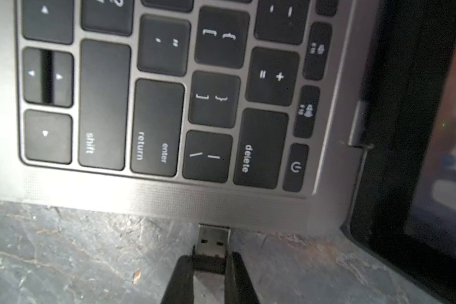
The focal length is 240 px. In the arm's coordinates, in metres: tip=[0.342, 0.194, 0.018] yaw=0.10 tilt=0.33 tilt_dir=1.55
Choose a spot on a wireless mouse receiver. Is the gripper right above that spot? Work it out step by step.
Wireless mouse receiver: at (214, 241)
Where the gripper would land: (209, 273)
Error right in the picture ≈ 0.001 m
Error up in the picture ≈ 0.011 m
Picture right, in the arm's axes = (cos(yaw), sin(yaw)) = (cos(0.10), sin(0.10)) = (0.995, 0.100)
Picture up, in the arm's axes = (-sin(yaw), cos(yaw)) = (-0.100, 0.995)
Move = error right × picture right + error up × picture up = 0.001 × (0.995, 0.100) + 0.011 × (-0.100, 0.995) = (0.000, 0.011) m
Target = tip + move = (0.342, 0.194) + (0.000, 0.011) = (0.342, 0.205) m
Distance to move = √(0.000² + 0.011²) = 0.011 m
Lined up (within 0.02 m)? 0.011 < 0.02, so yes
